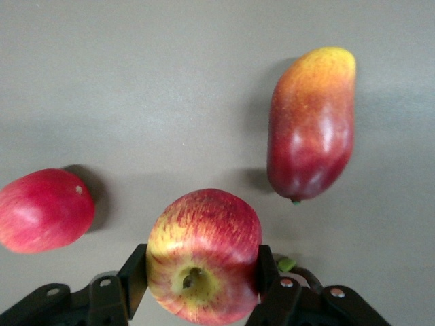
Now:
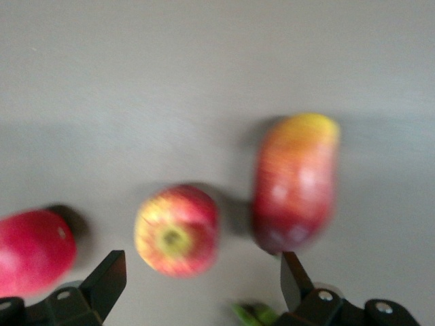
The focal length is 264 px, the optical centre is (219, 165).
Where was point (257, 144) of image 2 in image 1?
[271, 89]
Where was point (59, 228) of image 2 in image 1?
[76, 186]
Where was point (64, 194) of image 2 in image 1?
[79, 155]
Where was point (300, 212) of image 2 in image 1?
[320, 149]
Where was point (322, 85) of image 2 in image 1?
[339, 19]
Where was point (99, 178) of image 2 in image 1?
[112, 137]
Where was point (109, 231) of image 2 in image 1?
[125, 190]
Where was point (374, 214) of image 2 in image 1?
[398, 157]
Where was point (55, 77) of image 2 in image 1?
[59, 34]
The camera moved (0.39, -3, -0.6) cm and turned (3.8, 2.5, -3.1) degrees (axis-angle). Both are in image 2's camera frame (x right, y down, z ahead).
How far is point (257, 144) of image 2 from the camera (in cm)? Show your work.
Same point in image 1: (271, 89)
Lens distortion: small
Corrected for the turn = (271, 89) rotated by (-3.8, -2.5, 3.1) degrees = (262, 111)
Shift in y = 111 - 144 = -33 px
Pixels from centre = 111 - 165 = -54 px
Depth = (focal length * move down - pixels from centre * move ahead) / shift = (264 * (-3) - (-54) * (-0.6)) / (-33) = (-792 - 32.4) / (-33) = -824.4 / (-33) = 25.0 cm
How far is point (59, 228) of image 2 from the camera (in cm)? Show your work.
Same point in image 1: (76, 186)
Lens distortion: small
Corrected for the turn = (76, 186) rotated by (-3.8, -2.5, 3.1) degrees = (58, 196)
Shift in y = 196 - 228 = -32 px
Pixels from centre = 196 - 165 = 31 px
Depth = (focal length * move down - pixels from centre * move ahead) / shift = (264 * (-3) - 31 * (-0.6)) / (-32) = (-792 - (-18.6)) / (-32) = -773.4 / (-32) = 24.2 cm
